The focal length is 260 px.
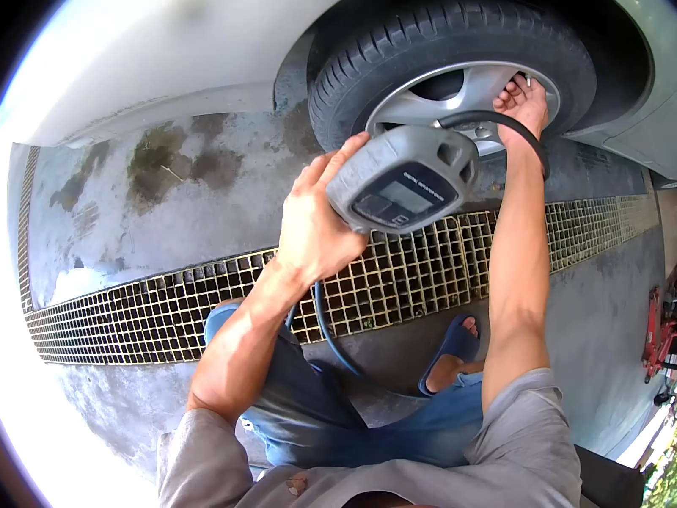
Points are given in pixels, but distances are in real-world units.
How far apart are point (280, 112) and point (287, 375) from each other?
0.694 m

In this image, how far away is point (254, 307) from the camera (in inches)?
9.97

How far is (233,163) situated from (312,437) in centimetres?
69.4

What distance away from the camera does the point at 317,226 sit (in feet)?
0.760

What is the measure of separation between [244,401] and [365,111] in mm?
437

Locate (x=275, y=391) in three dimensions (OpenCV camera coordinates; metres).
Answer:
(-0.096, 0.195, 0.329)

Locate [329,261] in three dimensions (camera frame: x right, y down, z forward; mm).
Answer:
(-9, 7, 246)

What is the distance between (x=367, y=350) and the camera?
0.694 m

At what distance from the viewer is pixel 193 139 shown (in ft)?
2.159

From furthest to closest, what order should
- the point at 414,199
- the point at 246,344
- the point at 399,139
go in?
the point at 246,344
the point at 414,199
the point at 399,139

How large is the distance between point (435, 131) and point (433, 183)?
0.043 m

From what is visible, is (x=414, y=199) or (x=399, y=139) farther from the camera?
(x=414, y=199)

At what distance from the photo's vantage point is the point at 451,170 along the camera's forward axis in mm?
160

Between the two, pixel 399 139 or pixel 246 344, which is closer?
pixel 399 139

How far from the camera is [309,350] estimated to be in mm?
687

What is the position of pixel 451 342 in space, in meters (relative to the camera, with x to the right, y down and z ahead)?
(0.333, 0.267, 0.694)

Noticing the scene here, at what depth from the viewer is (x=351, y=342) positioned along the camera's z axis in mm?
690

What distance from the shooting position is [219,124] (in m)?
0.678

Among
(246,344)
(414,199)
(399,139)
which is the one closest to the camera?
(399,139)

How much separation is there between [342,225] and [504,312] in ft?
0.764

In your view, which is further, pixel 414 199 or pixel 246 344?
pixel 246 344

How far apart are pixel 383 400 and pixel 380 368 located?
0.373 feet

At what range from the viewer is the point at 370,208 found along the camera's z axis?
0.674 ft
